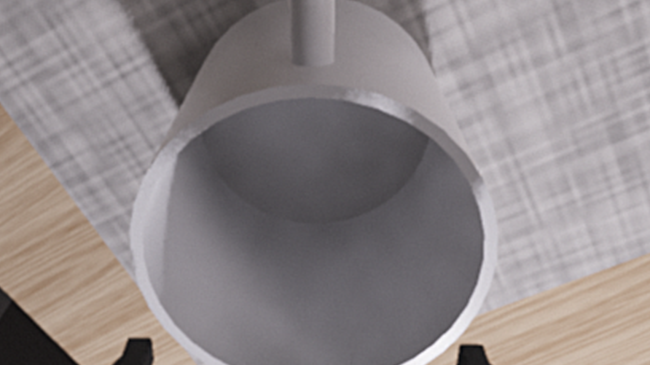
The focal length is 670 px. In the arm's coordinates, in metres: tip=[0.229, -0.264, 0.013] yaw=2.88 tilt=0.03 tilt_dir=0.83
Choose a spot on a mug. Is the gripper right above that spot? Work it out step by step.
Mug: pixel (314, 195)
Where the gripper would land: (310, 168)
Offset right in the picture ≈ 0.001 m
Offset up in the picture ≈ -0.011 m
Picture right, in the arm's axes = (cos(yaw), sin(yaw)) = (cos(2.88), sin(2.88)) = (-0.966, 0.259)
Picture up, in the arm's axes = (-sin(yaw), cos(yaw)) = (-0.259, -0.966)
Move = offset right × picture right + offset up × picture up = 0.001 × (-0.966, 0.259) + (-0.011) × (-0.259, -0.966) = (0.002, 0.011) m
Goal = tip + move = (0.229, -0.264) + (0.002, 0.011) = (0.231, -0.253) m
Length of the move = √(0.002² + 0.011²) = 0.011 m
Lined up (within 0.02 m)? 0.011 < 0.02, so yes
